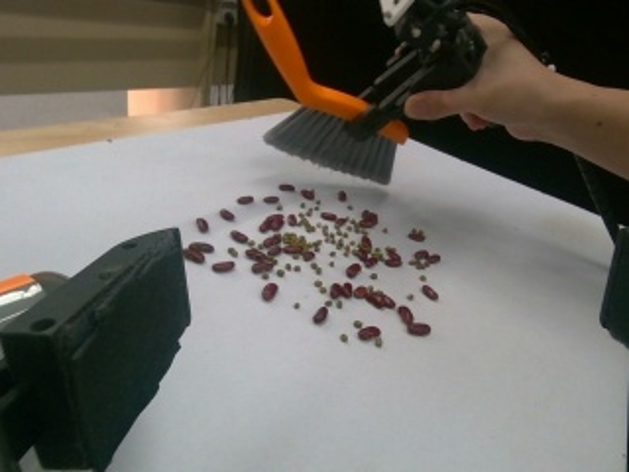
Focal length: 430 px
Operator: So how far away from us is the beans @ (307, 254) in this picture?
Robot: 33.8 cm or so.
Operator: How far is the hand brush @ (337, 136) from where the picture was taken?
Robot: Roughly 41.9 cm.
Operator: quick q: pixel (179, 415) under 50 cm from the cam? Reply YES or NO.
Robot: YES
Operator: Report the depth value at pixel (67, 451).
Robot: That's 6.4 cm.
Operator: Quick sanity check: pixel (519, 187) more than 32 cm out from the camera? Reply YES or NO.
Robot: YES
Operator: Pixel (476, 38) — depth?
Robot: Pixel (476, 38) sits about 32.6 cm away.
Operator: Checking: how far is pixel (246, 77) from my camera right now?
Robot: Pixel (246, 77) sits about 158.0 cm away.
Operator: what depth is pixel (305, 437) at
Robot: Somewhere near 20.7 cm.
